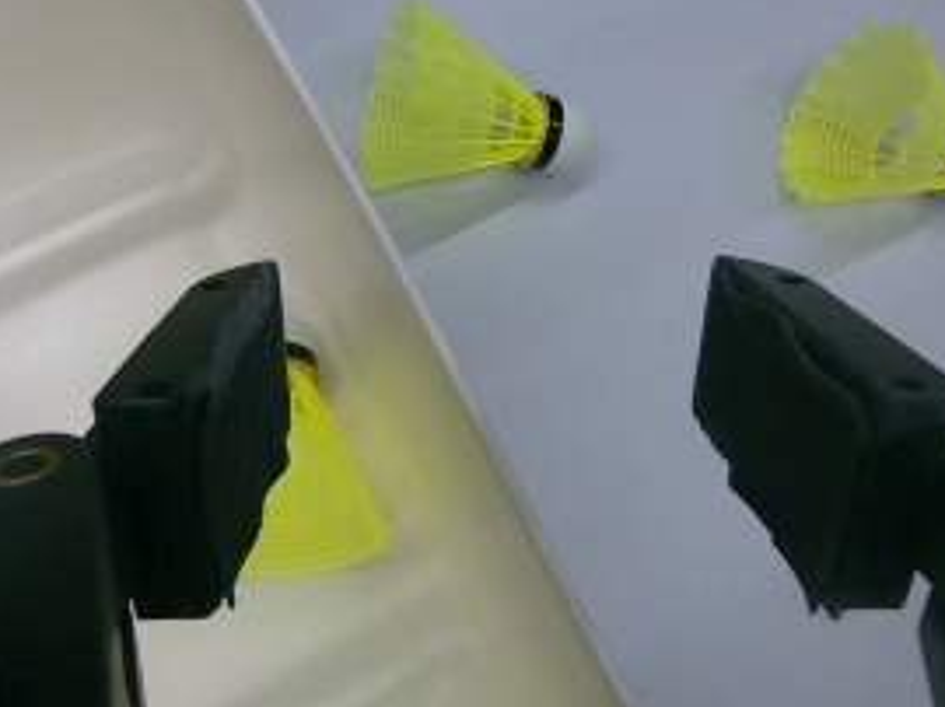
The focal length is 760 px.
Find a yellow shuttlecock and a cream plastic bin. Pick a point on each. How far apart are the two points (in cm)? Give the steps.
Yellow shuttlecock: at (883, 138), depth: about 28.2 cm
Cream plastic bin: at (26, 145), depth: about 26.0 cm
Difference across the image: about 30.9 cm
Depth difference = 28.2 - 26.0 = 2.2 cm
Straight-line distance = sqrt(difference across the image^2 + depth difference^2) = sqrt(30.9^2 + 2.2^2) = 31.0 cm
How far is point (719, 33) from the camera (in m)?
0.312
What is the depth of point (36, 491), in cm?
6.9
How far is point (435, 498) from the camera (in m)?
0.258
